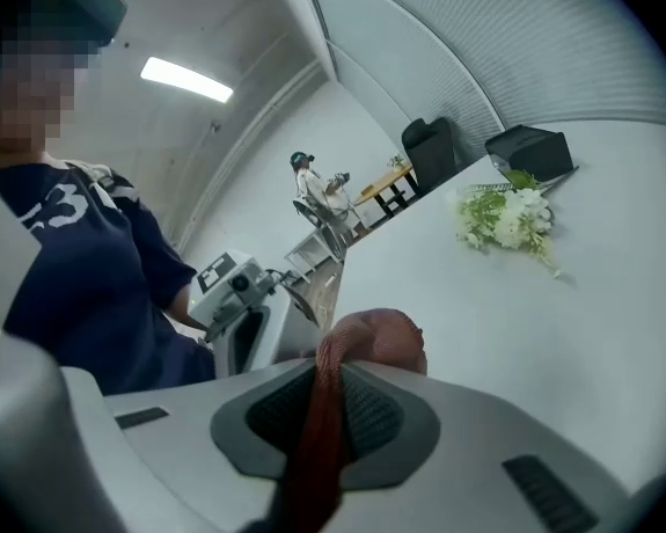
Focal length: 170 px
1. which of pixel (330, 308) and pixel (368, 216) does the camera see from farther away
pixel (368, 216)
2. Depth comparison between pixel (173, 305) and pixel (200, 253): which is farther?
pixel (200, 253)
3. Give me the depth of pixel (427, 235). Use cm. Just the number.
39
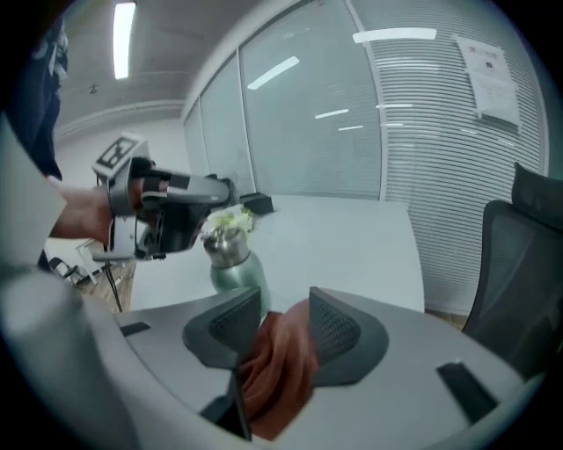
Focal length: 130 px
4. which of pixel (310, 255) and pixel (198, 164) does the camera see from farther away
pixel (198, 164)
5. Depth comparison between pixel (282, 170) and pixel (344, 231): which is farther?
pixel (282, 170)
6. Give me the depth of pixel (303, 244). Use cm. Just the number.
36
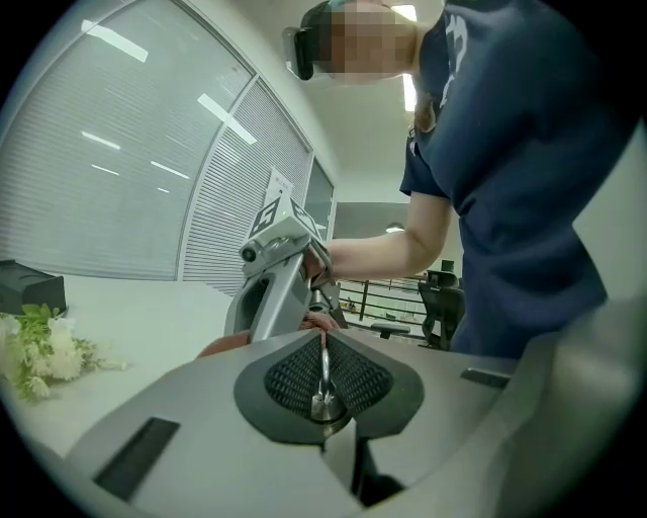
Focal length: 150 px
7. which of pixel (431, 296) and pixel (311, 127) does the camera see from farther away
pixel (311, 127)
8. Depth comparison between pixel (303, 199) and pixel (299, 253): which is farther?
pixel (303, 199)
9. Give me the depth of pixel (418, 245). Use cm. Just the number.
24
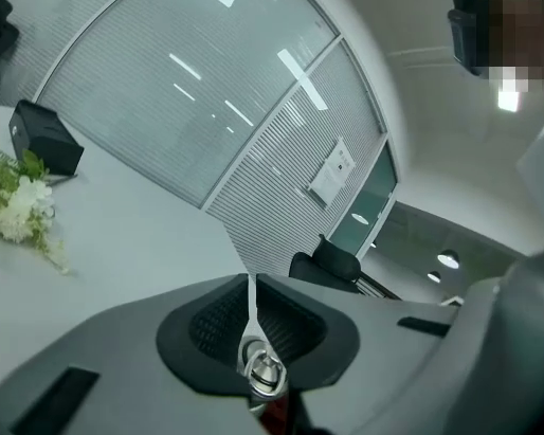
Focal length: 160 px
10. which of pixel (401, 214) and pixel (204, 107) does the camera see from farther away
pixel (401, 214)
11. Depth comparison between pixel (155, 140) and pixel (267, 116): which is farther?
pixel (267, 116)
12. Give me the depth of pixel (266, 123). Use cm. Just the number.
78
